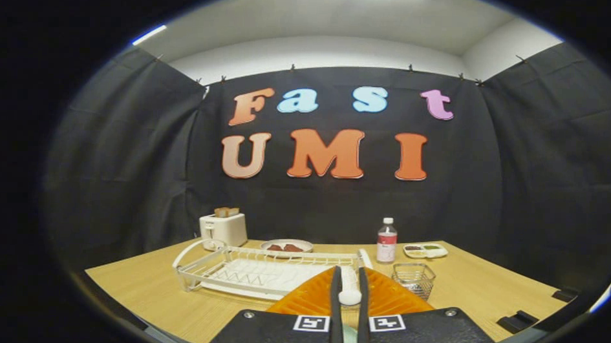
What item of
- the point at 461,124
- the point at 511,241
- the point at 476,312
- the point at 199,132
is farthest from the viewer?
the point at 199,132

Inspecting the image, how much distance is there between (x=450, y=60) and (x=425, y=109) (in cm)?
73.3

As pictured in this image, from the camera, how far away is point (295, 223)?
0.912 meters

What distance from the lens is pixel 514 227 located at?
583 mm

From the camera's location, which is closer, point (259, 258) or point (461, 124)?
point (259, 258)

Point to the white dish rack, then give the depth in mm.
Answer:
[261, 269], 543 mm

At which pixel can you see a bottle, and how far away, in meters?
[386, 240], 0.560 meters

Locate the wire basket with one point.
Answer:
[414,278]

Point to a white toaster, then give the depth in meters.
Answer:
[223, 228], 0.710 meters

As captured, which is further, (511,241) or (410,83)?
(410,83)

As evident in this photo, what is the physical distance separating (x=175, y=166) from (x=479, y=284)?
143.7cm

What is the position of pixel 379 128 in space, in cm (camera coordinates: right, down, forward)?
(33.0, -23.4, 91.9)

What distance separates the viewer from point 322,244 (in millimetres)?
870

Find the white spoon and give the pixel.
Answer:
[348, 293]

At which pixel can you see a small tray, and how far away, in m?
(426,251), 0.628 m

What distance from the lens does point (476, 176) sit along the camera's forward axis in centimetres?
77.3

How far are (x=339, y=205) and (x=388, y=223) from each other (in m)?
0.318

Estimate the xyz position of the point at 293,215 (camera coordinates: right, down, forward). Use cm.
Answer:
(-5.5, 22.1, 92.0)

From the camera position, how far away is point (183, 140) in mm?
1093

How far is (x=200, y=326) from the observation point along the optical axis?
23.3cm

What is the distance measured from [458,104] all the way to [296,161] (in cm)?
92.8

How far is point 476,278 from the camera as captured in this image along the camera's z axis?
1.194 ft

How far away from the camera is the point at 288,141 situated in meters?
0.990
